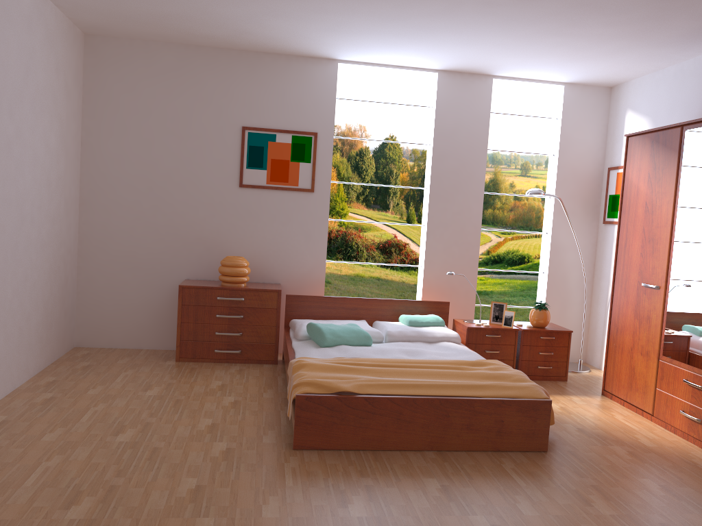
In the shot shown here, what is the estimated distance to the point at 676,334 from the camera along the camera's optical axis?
388 centimetres

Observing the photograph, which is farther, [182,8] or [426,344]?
[426,344]

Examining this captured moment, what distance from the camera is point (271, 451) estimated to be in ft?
10.4

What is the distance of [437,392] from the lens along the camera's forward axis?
11.0ft

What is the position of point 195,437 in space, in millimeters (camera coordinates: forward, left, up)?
(3295, 845, -946)

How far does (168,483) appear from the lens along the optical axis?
2.72 metres

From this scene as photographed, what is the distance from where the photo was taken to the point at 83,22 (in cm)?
464

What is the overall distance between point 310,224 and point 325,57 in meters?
1.43

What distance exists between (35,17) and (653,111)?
4.66 meters

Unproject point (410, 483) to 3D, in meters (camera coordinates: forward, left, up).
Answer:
(2.89, -0.28, -1.05)

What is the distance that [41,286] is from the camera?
4.29 metres

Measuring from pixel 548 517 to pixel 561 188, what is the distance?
3.67 meters

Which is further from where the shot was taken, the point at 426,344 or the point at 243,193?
the point at 243,193

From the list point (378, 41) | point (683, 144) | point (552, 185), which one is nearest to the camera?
point (683, 144)

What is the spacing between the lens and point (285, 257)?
210 inches

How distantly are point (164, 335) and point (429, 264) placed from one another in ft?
7.93

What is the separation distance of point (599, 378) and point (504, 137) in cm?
338

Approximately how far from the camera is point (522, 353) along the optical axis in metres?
4.97

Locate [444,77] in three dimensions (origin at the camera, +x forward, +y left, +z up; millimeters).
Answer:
(5395, -830, 1652)

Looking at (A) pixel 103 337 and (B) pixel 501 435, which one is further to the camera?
(A) pixel 103 337

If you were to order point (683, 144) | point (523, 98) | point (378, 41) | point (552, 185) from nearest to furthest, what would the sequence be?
point (683, 144), point (378, 41), point (552, 185), point (523, 98)

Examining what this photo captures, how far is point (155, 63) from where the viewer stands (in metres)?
5.05

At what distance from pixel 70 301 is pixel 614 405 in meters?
4.30
